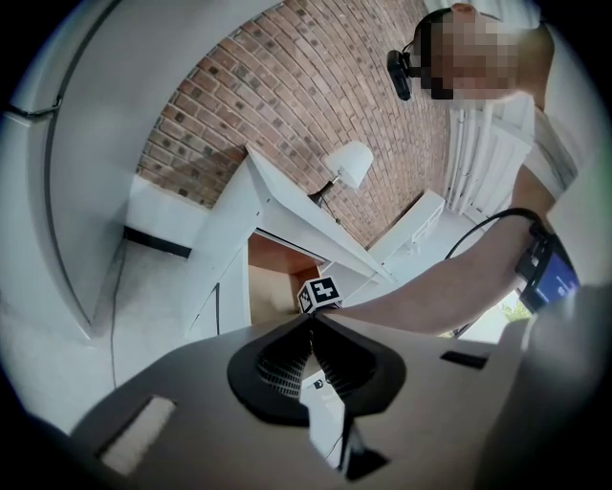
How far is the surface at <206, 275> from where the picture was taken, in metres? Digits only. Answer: 0.382
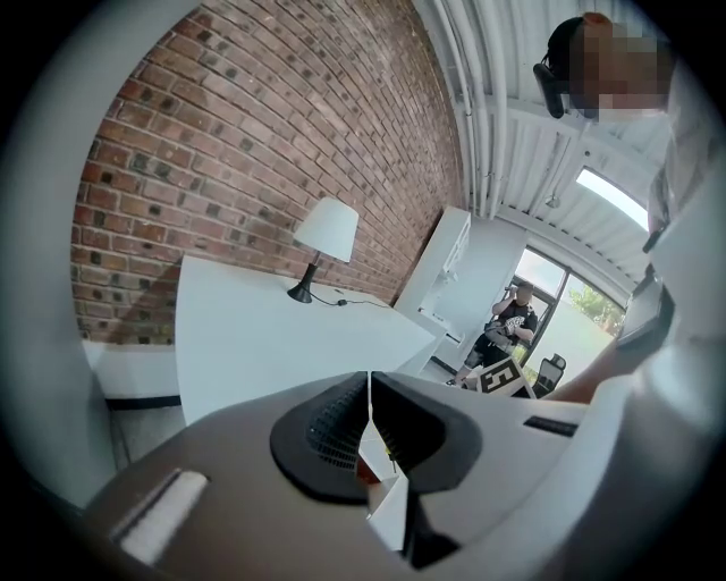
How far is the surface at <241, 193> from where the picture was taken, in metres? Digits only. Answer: 0.464
